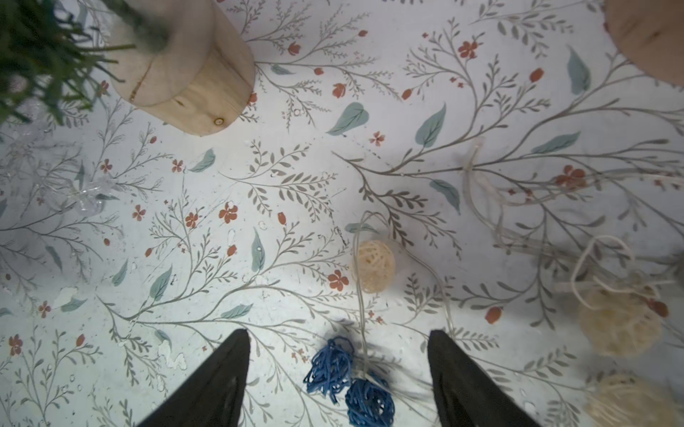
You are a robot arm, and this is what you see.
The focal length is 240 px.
To grasp the wicker ball at 374,258, the gripper must open about 2.6cm.
